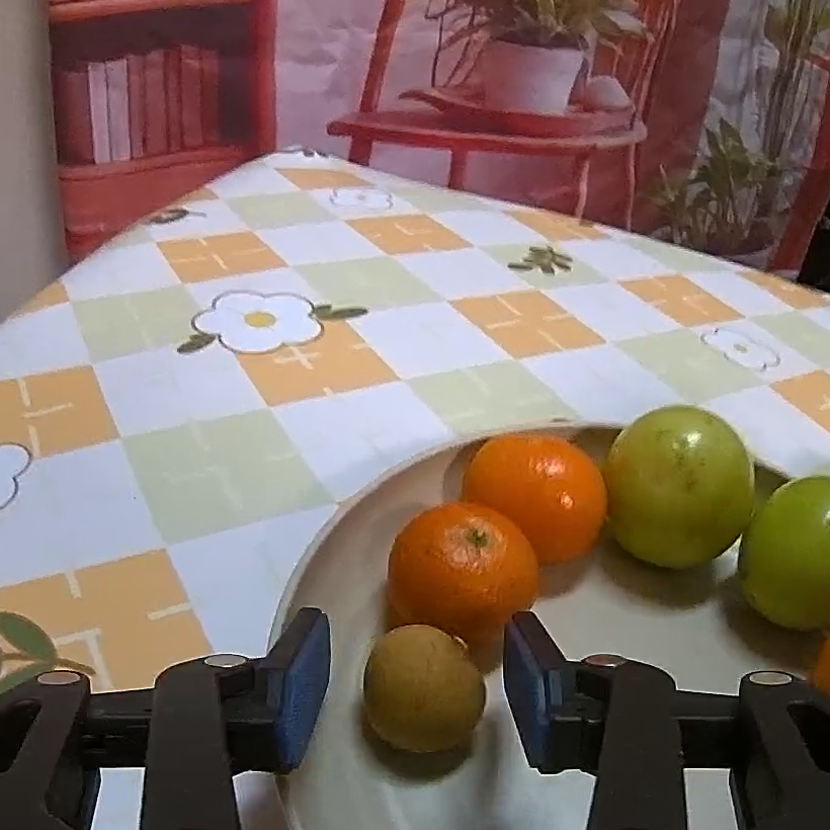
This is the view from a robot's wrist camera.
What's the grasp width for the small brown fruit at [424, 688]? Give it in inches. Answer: 1.1 in
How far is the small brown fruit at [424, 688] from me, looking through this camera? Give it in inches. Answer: 6.1 in
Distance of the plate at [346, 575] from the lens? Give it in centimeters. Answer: 18.8 cm
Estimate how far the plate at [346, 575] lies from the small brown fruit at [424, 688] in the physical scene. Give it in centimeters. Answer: 4.2 cm
